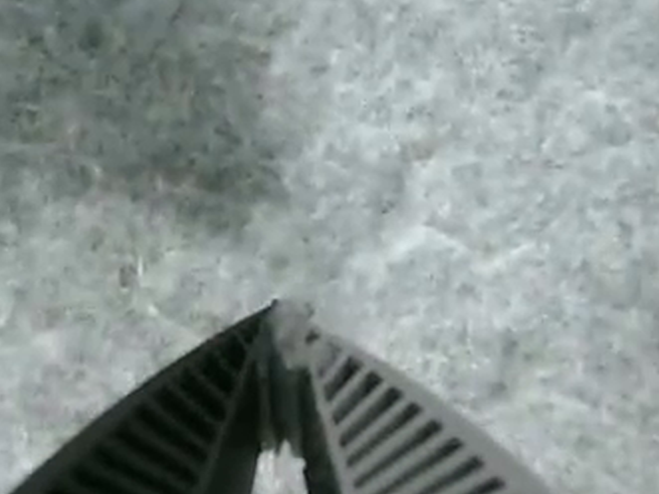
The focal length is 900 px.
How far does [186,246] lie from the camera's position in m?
0.14

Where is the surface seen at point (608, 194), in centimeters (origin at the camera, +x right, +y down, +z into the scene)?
(4.4, -0.8, 14.3)

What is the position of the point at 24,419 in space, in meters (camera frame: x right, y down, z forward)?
(-0.051, 0.029, 0.151)

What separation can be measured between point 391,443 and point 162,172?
6.3 cm

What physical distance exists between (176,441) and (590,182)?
0.08 meters

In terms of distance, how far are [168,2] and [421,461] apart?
0.08 metres

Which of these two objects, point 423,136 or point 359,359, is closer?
point 359,359

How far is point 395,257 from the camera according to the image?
0.476ft

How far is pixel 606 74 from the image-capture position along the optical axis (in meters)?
0.14

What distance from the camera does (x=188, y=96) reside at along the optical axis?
141 mm

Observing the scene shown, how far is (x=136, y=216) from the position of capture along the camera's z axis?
14.5cm

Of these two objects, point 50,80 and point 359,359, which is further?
point 50,80

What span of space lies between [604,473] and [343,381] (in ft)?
0.19

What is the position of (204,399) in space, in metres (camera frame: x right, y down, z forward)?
(-0.016, 0.019, 0.115)

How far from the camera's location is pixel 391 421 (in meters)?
0.11

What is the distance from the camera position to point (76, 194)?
14.4 cm

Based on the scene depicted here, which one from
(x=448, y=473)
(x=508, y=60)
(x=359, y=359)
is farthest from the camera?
(x=508, y=60)

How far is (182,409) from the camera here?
0.366 ft

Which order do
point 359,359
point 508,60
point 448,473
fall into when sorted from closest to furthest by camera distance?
point 448,473 → point 359,359 → point 508,60

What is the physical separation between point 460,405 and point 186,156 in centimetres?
6.1

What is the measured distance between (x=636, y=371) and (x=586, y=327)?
1.1cm

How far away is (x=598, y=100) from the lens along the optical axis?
0.14m
